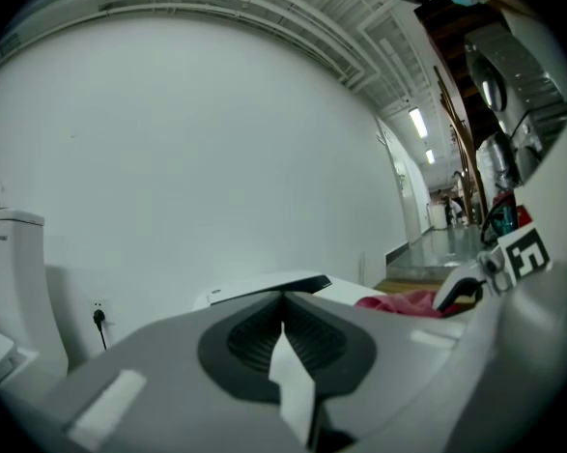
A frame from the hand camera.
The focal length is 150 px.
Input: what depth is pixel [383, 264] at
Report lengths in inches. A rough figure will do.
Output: roughly 43 in
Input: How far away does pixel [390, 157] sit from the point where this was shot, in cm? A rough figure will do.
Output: roughly 172 cm
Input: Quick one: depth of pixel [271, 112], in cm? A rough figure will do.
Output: roughly 65 cm
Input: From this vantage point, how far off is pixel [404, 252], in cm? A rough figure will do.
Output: roughly 148 cm
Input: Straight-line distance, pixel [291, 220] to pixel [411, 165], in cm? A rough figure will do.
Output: roughly 399 cm
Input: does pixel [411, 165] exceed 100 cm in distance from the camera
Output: yes
